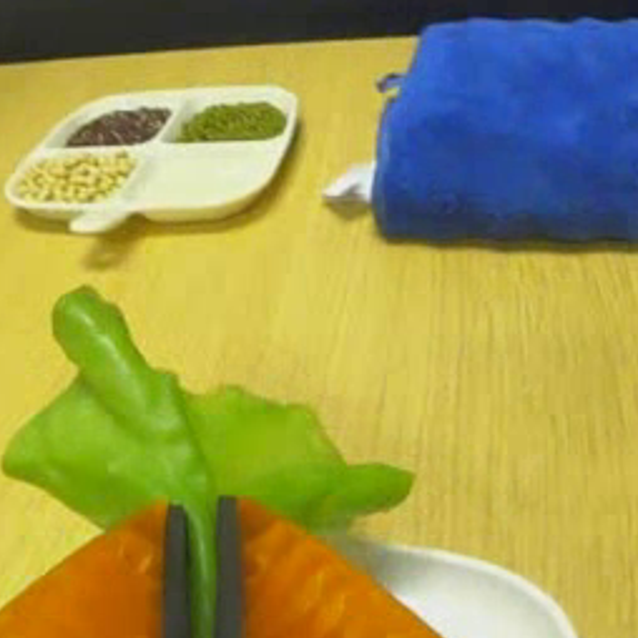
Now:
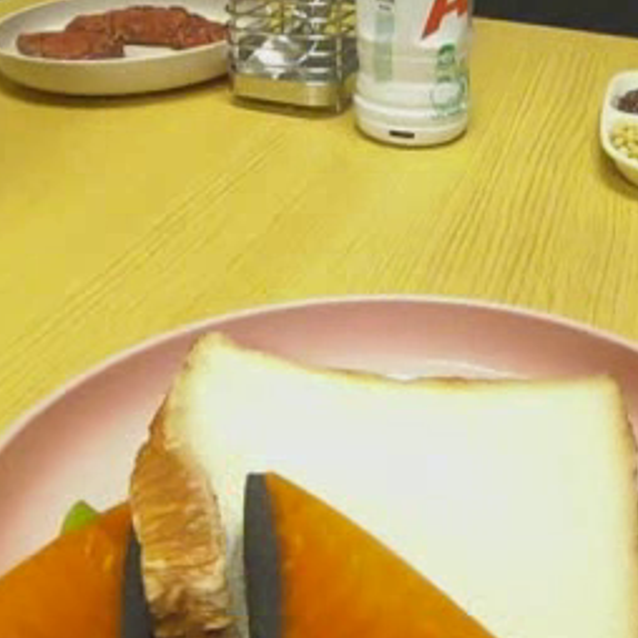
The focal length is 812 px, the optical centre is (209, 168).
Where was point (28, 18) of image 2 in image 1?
out of view
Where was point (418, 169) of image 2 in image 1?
out of view
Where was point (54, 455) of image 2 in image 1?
out of view
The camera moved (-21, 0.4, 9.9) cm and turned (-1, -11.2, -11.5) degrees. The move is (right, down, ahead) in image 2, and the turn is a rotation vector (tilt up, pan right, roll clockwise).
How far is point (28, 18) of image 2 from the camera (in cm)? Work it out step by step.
Same point in image 1: out of view, so can't triangulate
Depth ~ 56.4 cm
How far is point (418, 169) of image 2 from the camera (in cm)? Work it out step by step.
Same point in image 1: out of view, so can't triangulate
Depth ~ 37.9 cm
